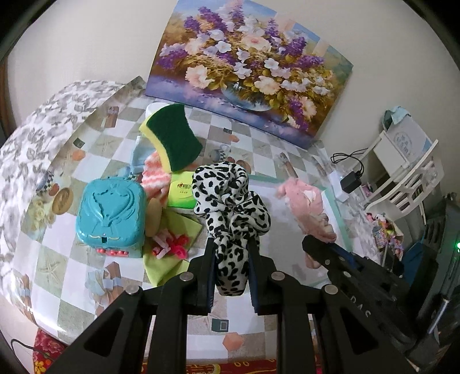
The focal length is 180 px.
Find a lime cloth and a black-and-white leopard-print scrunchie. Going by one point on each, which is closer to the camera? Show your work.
Lime cloth: pixel (162, 269), depth ≈ 20.5 cm
Black-and-white leopard-print scrunchie: pixel (235, 213), depth ≈ 11.6 cm
Depths: 11.6 < 20.5
Answer: black-and-white leopard-print scrunchie
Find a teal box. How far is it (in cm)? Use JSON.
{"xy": [111, 217], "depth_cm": 14.7}
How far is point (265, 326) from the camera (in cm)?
21.4
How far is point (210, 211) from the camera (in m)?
0.116
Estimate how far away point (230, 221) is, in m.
0.113
